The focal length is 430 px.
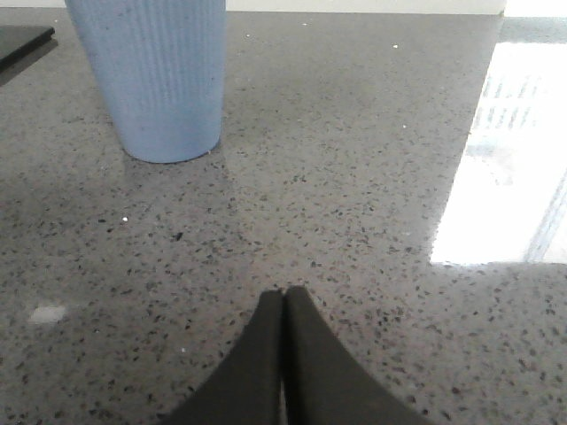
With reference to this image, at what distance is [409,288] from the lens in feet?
0.560

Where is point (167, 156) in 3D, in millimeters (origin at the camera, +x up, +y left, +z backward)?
(25, 65, -236)

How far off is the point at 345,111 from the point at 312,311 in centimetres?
22.0

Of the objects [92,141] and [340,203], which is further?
[92,141]

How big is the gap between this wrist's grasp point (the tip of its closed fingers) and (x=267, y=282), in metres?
0.055

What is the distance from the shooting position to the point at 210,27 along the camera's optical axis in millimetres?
203

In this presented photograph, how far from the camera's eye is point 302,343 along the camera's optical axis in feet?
0.279

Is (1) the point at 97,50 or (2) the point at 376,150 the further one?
(2) the point at 376,150

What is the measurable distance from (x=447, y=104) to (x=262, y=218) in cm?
18.1

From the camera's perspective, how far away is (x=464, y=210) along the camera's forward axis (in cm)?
21.1

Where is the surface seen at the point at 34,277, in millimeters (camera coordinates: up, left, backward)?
(-29, 99, -171)

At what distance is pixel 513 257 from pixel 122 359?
15.9 cm

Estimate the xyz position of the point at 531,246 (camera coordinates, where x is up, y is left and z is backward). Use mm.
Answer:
(-19, -107, -192)

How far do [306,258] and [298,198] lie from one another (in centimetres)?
4.2

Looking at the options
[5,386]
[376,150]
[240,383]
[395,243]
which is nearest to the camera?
[240,383]

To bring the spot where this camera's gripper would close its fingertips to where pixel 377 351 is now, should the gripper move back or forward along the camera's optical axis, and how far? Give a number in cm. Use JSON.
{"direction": "forward", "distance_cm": 3.0}

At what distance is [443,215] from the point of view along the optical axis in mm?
208

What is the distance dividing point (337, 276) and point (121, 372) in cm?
8.4

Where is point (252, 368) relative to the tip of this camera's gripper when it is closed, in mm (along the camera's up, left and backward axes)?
(3, 7, 41)

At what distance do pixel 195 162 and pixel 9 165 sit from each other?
98 millimetres

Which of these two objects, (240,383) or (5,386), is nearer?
(240,383)

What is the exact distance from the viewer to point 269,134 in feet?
0.885

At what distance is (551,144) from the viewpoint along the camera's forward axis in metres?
0.266

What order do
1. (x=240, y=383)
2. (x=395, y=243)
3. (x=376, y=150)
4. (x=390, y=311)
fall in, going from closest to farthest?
(x=240, y=383), (x=390, y=311), (x=395, y=243), (x=376, y=150)

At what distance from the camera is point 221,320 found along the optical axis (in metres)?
0.156

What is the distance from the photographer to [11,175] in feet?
0.743

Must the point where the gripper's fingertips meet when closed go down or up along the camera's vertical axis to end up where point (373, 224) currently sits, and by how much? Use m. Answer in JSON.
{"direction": "up", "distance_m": 0.022}
